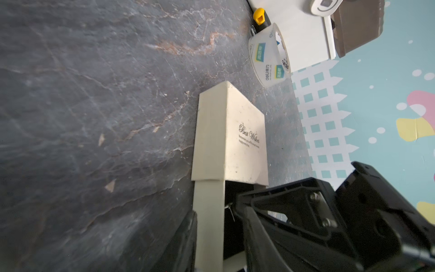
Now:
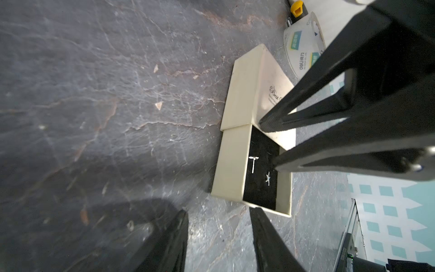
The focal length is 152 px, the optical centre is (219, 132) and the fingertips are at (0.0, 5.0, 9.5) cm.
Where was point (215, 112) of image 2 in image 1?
[183, 162]
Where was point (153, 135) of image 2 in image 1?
[106, 228]
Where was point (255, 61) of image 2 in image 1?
[223, 100]
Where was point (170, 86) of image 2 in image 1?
[123, 154]
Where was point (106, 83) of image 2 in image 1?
[24, 191]
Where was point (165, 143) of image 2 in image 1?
[125, 229]
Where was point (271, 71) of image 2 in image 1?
[238, 108]
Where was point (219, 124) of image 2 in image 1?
[189, 173]
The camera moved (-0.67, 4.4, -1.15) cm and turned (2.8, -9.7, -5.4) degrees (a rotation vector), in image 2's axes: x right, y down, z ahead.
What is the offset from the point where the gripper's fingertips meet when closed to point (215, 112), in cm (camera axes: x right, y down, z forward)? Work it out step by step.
Match in image 1: (183, 162)
Lens distortion: small
With the camera's turn undone = (183, 162) rotated by (-2.8, 9.7, 5.4) degrees = (206, 167)
Parallax in y = 167 − 112 = 55 px
Pixels from centre = 167 − 132 = 35 px
Depth = (focal length × move down − pixels from centre × move ahead) ÷ parallax = (152 × 4.4 − 35 × (-1.15)) ÷ 55 = (668.8 − (-40.25)) ÷ 55 = 709.05 ÷ 55 = 12.9 cm
Right of the camera ≈ -0.3 cm
Down from the camera ≈ -1.5 cm
From the fingertips = (right, down, depth) − fingertips = (-0.3, -1.5, 12.9) − (0.0, 5.0, 9.5) = (-0.3, -6.5, 3.4) cm
Between the fingers? no
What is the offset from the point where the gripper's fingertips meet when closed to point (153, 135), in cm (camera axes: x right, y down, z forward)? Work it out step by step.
Match in image 1: (106, 228)
Lens distortion: small
With the camera's turn undone = (106, 228) rotated by (-2.8, 9.7, 5.4) degrees = (131, 219)
Parallax in y = 219 − 135 = 84 px
Pixels from centre = 219 − 132 = 87 px
Depth = (focal length × move down − pixels from centre × move ahead) ÷ parallax = (152 × 4.4 − 87 × (-1.15)) ÷ 84 = (668.8 − (-100.05)) ÷ 84 = 768.85 ÷ 84 = 9.2 cm
Right of the camera = (x − centre x) × depth ÷ focal length = (153 − 219) × 9.2 ÷ 152 = -4.0 cm
Down from the camera = (y − centre y) × depth ÷ focal length = (135 − 132) × 9.2 ÷ 152 = 0.2 cm
From the fingertips = (right, down, depth) − fingertips = (-4.0, 0.2, 9.2) − (0.0, 5.0, 9.5) = (-4.0, -4.8, -0.3) cm
Between the fingers? no
